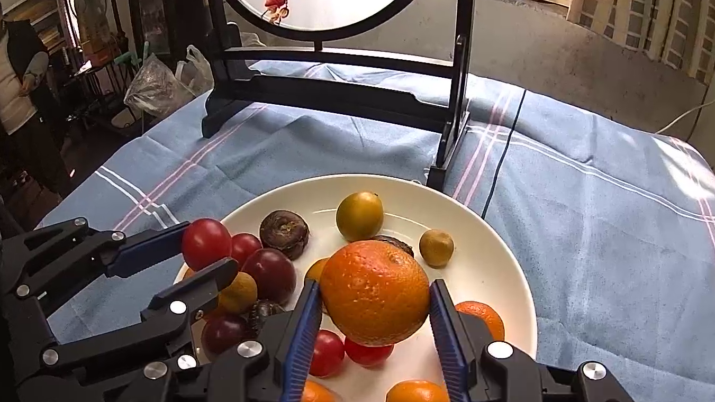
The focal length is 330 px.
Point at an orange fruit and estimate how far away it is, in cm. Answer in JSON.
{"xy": [375, 295], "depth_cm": 10.9}
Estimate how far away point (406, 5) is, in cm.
28.6
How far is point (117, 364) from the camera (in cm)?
7.9
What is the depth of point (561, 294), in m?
0.231
